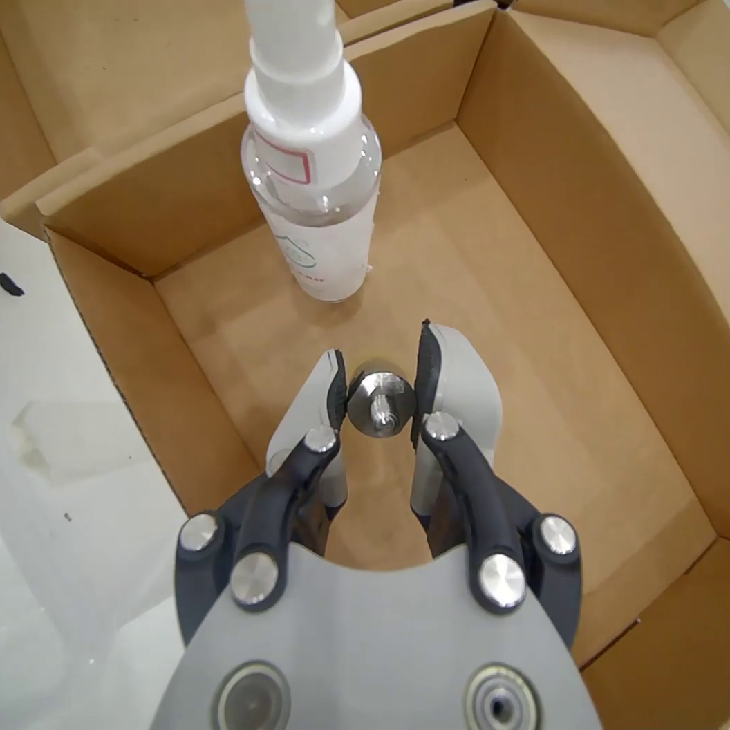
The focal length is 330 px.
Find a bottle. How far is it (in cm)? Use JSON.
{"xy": [316, 173], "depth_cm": 8.2}
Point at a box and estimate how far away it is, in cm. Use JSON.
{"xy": [653, 241], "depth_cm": 14.2}
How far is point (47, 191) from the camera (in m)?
0.11
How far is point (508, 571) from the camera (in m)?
0.06
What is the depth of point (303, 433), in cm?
9.1
